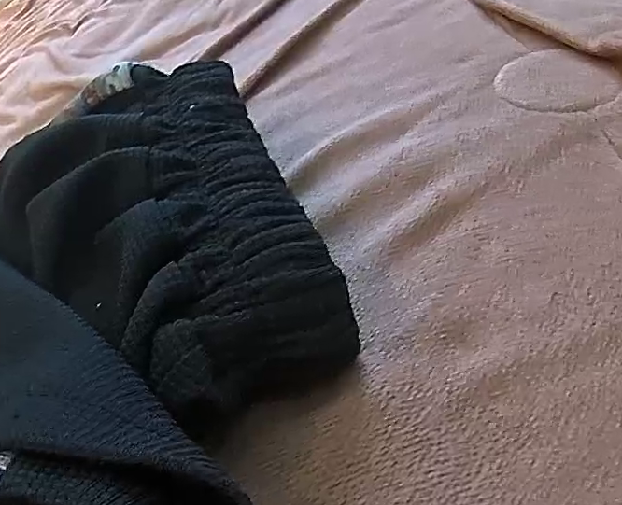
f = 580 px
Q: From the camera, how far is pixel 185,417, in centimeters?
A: 13.9 centimeters
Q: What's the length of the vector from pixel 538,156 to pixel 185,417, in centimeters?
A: 14.0 centimeters
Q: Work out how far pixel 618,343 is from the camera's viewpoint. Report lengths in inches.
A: 5.2 inches
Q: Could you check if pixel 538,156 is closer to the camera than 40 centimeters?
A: Yes
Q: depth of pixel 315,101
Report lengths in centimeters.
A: 26.1 centimeters
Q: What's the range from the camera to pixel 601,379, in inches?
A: 5.0 inches
